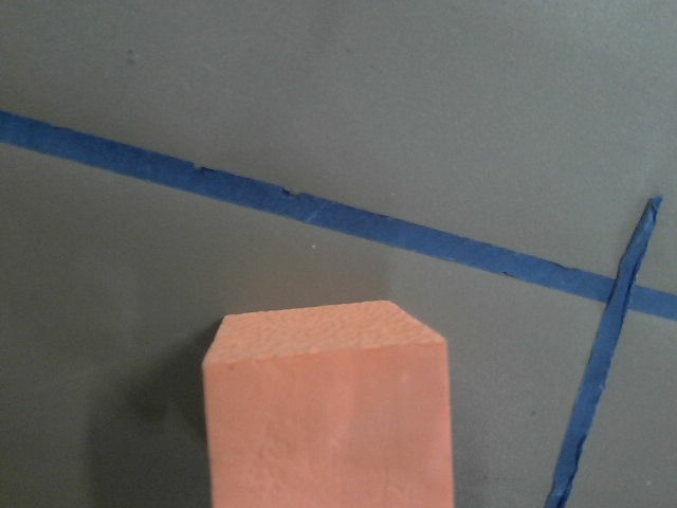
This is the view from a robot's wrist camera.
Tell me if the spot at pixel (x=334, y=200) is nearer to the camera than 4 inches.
nope
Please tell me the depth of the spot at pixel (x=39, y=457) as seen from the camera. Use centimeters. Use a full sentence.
Relative to the camera, the spot at pixel (x=39, y=457) sits at a depth of 17.1 centimeters.
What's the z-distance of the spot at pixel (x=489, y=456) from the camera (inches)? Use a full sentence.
The camera sees the spot at pixel (x=489, y=456) at a depth of 7.6 inches.
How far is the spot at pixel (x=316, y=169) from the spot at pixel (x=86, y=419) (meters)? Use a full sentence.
The straight-line distance between the spot at pixel (x=316, y=169) and the spot at pixel (x=86, y=419) is 0.119 meters.
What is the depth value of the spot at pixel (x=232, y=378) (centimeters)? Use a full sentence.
Relative to the camera, the spot at pixel (x=232, y=378) sits at a depth of 11.7 centimeters.
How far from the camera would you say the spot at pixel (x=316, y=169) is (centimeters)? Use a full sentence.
Looking through the camera, the spot at pixel (x=316, y=169) is about 17.4 centimeters away.
